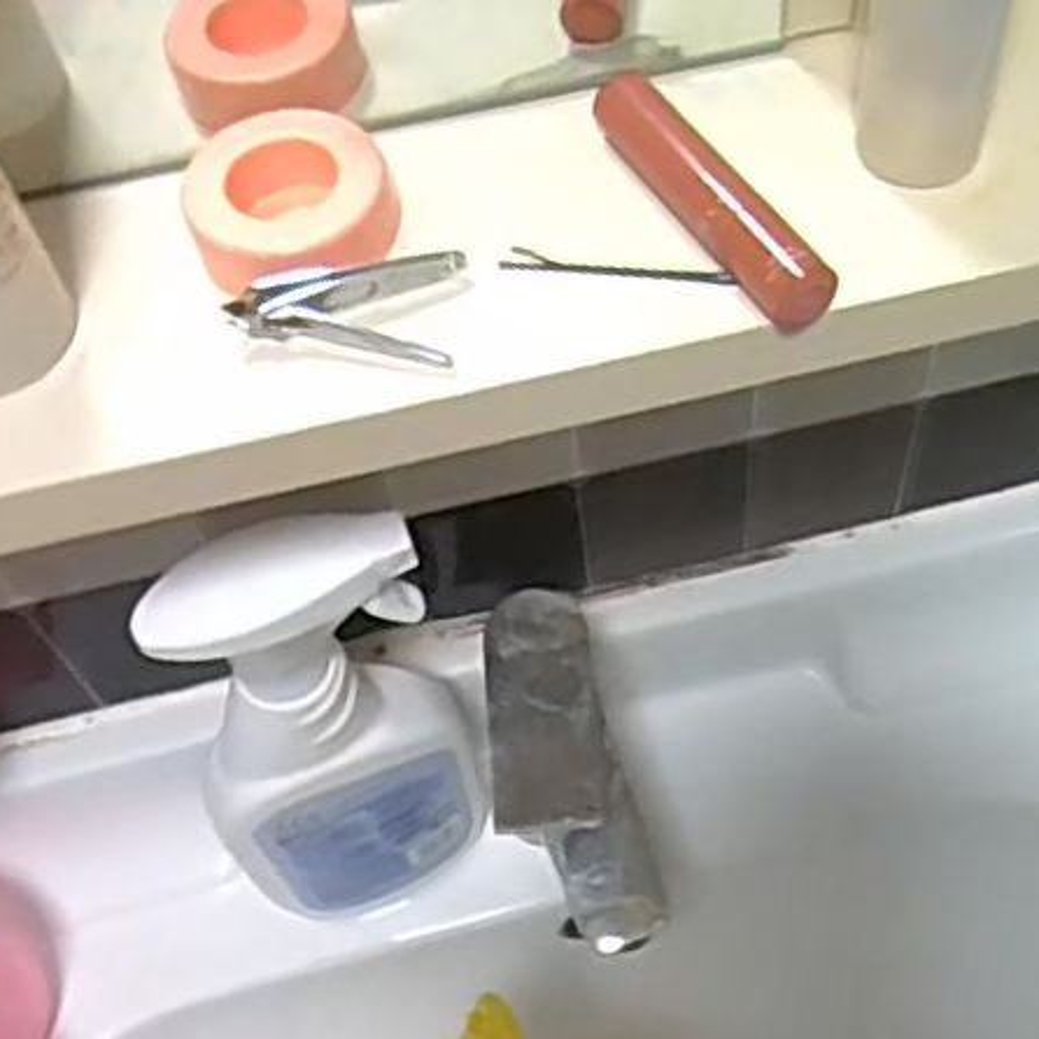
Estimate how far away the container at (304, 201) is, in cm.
35.1
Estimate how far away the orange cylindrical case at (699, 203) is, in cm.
34.9
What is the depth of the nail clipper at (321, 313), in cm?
34.4
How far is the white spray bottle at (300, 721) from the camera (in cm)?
55.0
